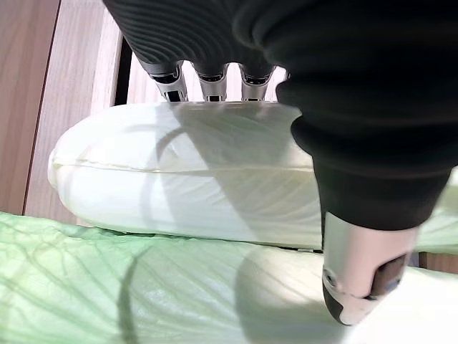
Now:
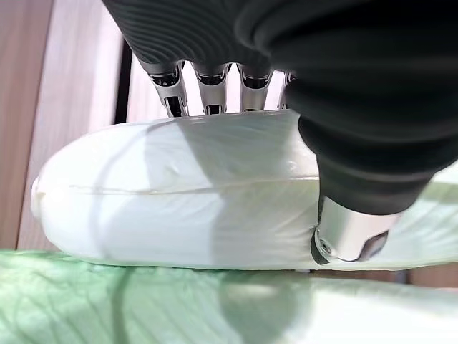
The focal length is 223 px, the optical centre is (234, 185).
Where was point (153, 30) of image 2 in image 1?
on the gripper
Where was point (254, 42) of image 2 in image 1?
on the gripper
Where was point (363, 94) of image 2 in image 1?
on the gripper
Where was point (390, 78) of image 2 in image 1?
on the gripper
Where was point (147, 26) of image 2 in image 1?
on the gripper
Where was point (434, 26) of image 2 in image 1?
on the gripper
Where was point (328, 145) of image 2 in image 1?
on the gripper
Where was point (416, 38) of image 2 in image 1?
on the gripper
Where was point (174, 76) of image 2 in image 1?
on the gripper
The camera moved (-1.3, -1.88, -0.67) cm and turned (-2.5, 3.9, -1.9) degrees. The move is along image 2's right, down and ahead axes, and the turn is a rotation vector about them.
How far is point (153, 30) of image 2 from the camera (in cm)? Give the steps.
Same point in image 1: it moves with the camera, so can't triangulate
Estimated depth ≈ 6.5 cm
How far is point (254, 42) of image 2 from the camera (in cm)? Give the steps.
Same point in image 1: it moves with the camera, so can't triangulate
Estimated depth ≈ 5.4 cm
